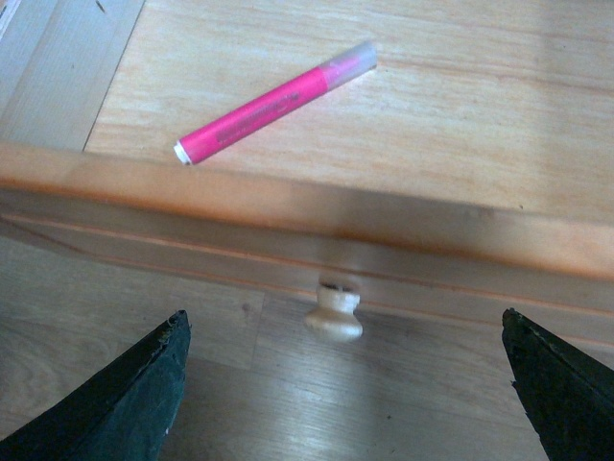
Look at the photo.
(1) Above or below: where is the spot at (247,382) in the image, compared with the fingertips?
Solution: below
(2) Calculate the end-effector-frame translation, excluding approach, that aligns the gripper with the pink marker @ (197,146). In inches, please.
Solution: left 2.7 inches and up 0.3 inches
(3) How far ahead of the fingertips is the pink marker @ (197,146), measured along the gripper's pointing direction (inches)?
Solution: 5.1 inches
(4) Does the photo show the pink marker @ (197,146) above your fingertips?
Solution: yes
